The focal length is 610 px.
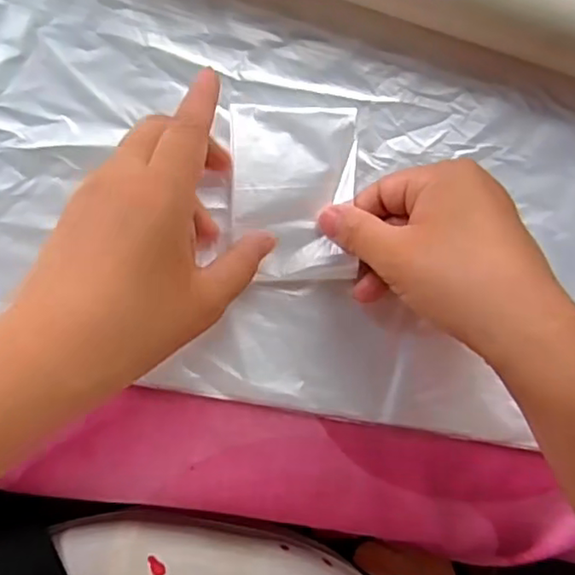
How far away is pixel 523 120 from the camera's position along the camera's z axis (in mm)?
321

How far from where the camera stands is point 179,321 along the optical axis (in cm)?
24.1

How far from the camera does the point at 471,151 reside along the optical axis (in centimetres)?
31.9

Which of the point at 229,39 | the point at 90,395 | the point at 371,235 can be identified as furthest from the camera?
the point at 229,39

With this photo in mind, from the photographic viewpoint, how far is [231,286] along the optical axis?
263 millimetres

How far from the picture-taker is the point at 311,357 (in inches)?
12.41

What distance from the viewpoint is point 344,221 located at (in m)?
0.29

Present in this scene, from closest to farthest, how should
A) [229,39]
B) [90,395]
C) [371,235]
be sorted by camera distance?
[90,395]
[371,235]
[229,39]

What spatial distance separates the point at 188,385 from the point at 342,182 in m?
0.13

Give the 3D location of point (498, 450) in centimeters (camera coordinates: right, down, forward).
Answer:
(11.1, 8.6, 32.4)

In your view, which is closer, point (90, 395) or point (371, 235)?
point (90, 395)

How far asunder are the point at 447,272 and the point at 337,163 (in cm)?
8.8

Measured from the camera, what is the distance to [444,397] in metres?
0.33

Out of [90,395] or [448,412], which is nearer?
[90,395]

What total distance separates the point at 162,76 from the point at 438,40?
5.60 inches

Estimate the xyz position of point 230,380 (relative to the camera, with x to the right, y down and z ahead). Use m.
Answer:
(-0.028, 0.047, 0.307)

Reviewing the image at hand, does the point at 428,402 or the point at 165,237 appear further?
the point at 428,402

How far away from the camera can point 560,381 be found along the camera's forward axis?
0.761 feet

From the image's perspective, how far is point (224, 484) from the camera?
1.038 feet

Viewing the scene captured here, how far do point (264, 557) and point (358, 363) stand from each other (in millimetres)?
119

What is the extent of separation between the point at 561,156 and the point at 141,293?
0.23 m

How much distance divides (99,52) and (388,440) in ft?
0.79

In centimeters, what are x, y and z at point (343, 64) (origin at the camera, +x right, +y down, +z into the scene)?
(2.8, -11.3, 31.1)
